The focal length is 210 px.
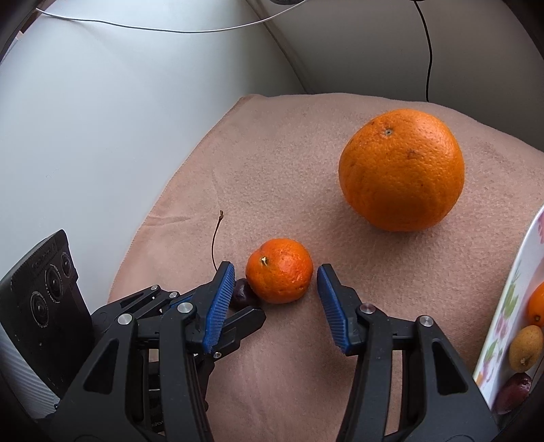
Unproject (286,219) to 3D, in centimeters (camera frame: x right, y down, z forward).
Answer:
(1.0, 0.4, 15.6)

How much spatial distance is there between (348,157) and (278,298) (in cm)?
8.5

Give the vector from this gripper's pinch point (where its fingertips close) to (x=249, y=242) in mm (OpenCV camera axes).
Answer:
(-20, -15, 34)

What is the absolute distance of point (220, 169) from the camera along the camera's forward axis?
235 mm

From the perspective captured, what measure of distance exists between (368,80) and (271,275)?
0.34 metres

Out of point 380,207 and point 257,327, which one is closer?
point 380,207

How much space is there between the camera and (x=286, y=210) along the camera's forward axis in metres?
0.16

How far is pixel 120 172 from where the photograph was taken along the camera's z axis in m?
0.22

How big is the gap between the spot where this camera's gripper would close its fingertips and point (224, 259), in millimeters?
57

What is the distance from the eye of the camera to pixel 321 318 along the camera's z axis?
111 millimetres

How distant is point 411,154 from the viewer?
0.07 metres

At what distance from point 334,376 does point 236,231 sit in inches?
5.28

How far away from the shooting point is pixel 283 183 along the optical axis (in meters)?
0.17

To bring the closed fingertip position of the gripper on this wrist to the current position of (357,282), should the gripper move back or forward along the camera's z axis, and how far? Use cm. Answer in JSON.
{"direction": "back", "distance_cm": 1.9}

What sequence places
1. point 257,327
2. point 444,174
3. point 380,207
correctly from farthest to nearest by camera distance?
point 257,327 → point 380,207 → point 444,174

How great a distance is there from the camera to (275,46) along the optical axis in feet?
0.99

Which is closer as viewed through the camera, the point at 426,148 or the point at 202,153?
the point at 426,148

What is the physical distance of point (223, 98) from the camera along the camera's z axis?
0.938ft

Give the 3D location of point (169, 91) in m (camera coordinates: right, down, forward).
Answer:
(-0.142, -0.169, 0.224)

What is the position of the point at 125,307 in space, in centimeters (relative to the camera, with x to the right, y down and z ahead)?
(-11.5, 7.2, 12.1)

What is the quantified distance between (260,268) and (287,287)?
0.02 m

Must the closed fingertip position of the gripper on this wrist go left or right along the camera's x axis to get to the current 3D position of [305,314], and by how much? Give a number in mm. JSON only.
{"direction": "right", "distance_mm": 18}

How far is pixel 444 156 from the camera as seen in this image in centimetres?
6.5

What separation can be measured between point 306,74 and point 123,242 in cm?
43.8

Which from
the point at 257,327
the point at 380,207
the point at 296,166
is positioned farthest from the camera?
the point at 296,166

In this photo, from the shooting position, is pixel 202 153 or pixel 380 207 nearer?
pixel 380 207

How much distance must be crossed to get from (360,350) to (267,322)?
7.9 cm
